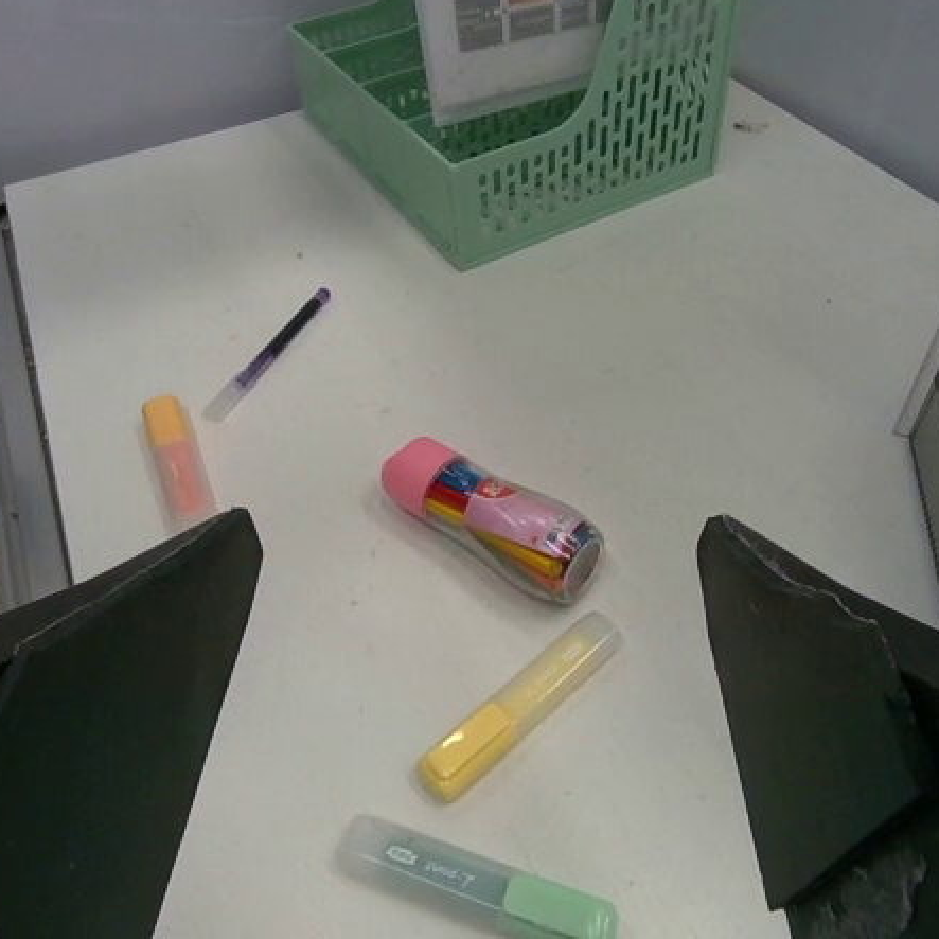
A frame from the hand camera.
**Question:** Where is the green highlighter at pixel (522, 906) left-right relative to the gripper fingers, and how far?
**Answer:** 0.4 inches right

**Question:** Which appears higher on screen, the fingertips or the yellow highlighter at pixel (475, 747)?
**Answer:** the fingertips

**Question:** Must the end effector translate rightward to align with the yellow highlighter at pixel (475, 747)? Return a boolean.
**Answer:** false

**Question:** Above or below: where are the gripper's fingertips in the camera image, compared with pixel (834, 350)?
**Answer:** below

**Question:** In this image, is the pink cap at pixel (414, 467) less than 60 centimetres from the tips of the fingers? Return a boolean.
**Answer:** true

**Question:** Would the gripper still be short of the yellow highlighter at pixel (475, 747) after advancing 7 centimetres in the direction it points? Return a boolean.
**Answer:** false

